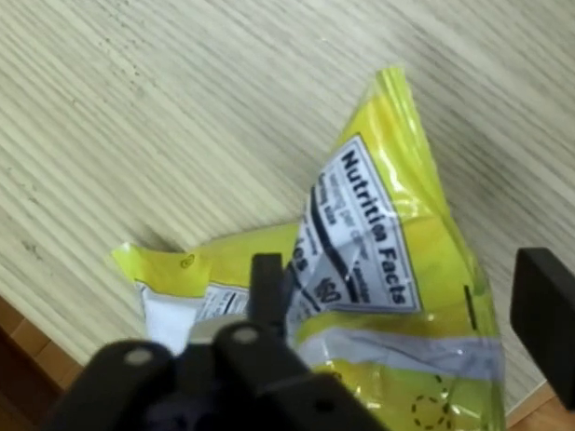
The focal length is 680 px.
Seen from the camera, the bag at [402, 355] lies at a depth of 158 millimetres.
Seen from the camera, pixel [379, 258] lies at a depth of 158 millimetres.
Seen from the camera, pixel [260, 140] lies at a depth of 241 millimetres.
Seen from the camera, pixel [54, 20] lies at a depth of 249 millimetres.
Seen from the camera, pixel [236, 61] lies at a depth of 237 millimetres.
Seen from the camera, pixel [552, 105] lies at a depth of 216 millimetres.
The straight-line distance between pixel [236, 61] and the bag at [402, 355] is 125 millimetres.
From the viewpoint of this photo, pixel [311, 318] is 164 millimetres away.
